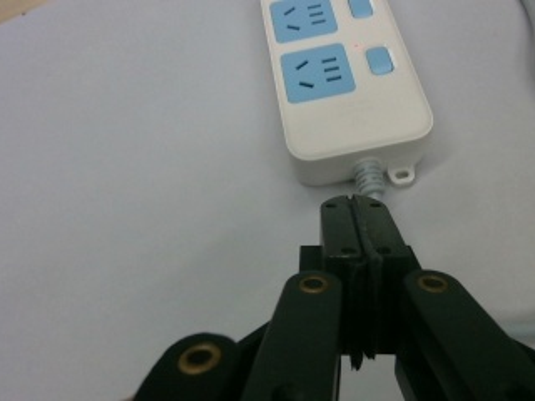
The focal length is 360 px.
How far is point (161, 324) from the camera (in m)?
0.169
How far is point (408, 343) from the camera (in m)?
0.072
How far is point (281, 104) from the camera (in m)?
0.180
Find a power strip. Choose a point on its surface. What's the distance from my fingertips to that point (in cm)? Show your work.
Where the fingertips would meet: pixel (352, 224), depth ≈ 11.4 cm
Power strip: pixel (346, 101), depth ≈ 17.7 cm
Forward = object depth − fingertip depth = 17.7 − 11.4 = 6.3 cm
Right of the fingertips ≈ 0.3 cm
Down from the fingertips ≈ -5.6 cm
Distance = √(forward² + right² + down²) = √(6.3² + 0.3² + (-5.6)²) = 8.4 cm
